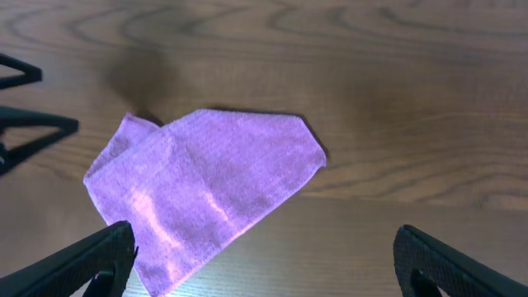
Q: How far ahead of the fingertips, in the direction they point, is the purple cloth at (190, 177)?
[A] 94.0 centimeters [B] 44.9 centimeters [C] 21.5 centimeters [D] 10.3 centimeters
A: C
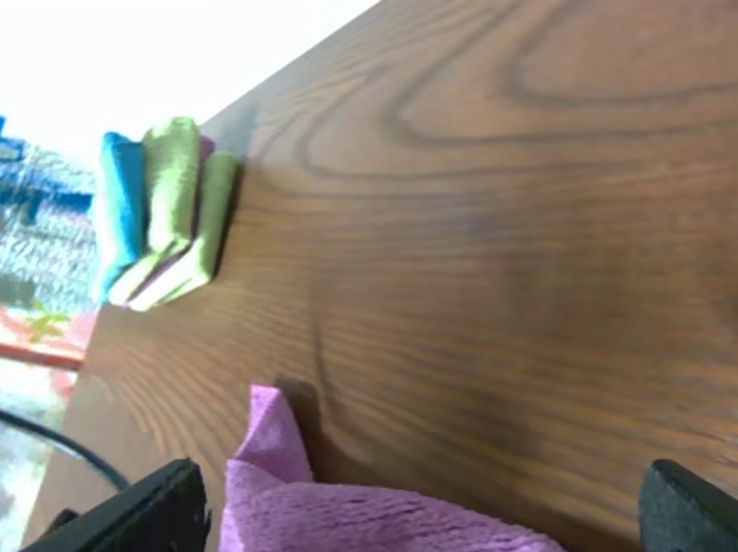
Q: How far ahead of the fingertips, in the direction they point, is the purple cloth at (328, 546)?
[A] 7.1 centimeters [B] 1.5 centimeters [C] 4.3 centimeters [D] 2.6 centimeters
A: A
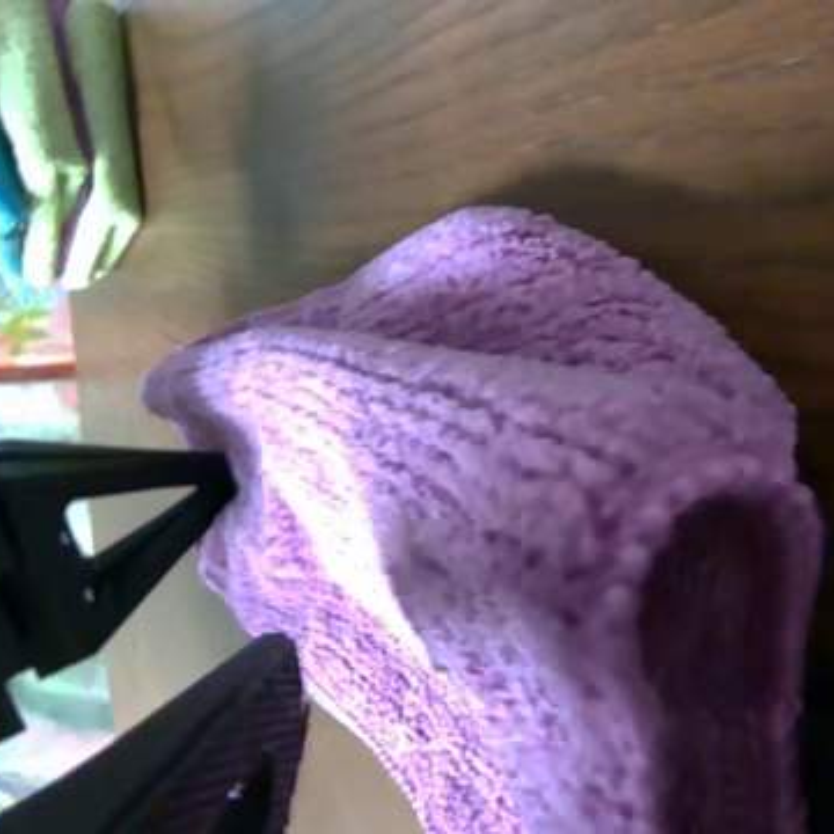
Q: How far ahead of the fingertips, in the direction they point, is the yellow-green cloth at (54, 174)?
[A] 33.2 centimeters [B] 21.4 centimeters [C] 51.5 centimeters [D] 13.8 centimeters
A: A
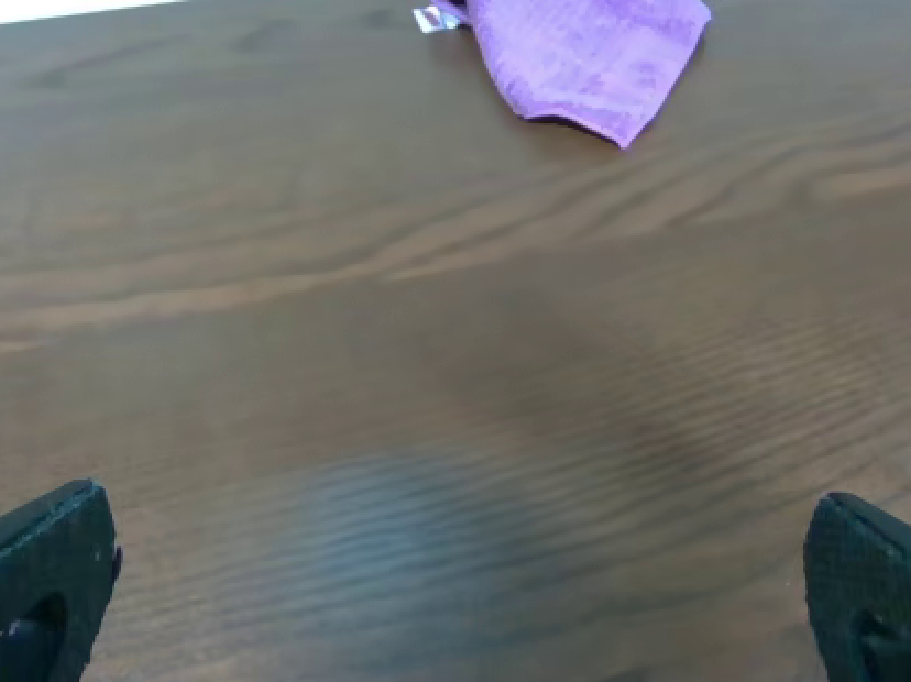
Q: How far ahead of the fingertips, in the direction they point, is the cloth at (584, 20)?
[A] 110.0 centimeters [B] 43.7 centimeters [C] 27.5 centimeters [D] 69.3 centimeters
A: B
